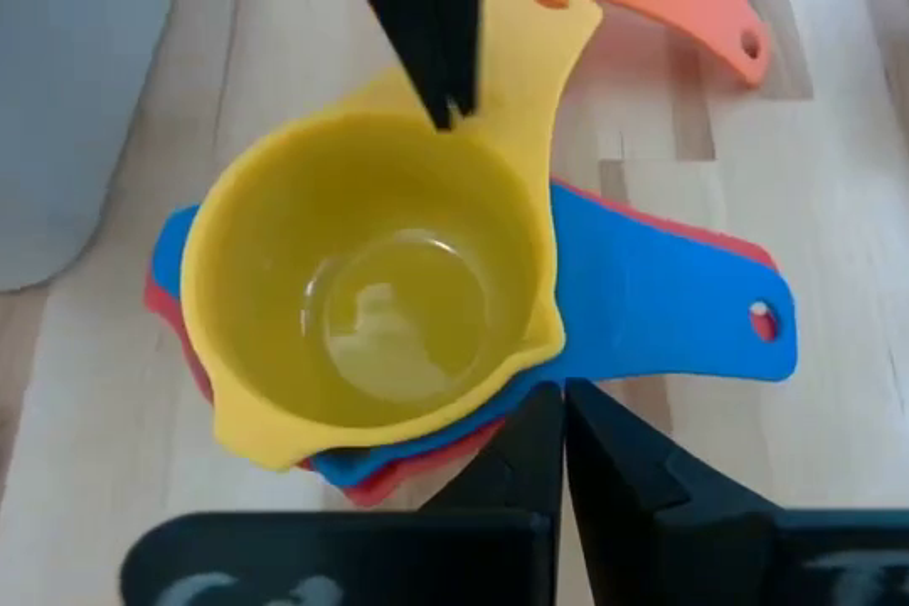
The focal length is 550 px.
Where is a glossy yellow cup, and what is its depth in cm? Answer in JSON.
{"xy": [372, 253], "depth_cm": 14.7}
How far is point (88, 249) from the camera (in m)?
0.174
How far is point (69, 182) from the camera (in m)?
0.179
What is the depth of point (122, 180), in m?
0.183
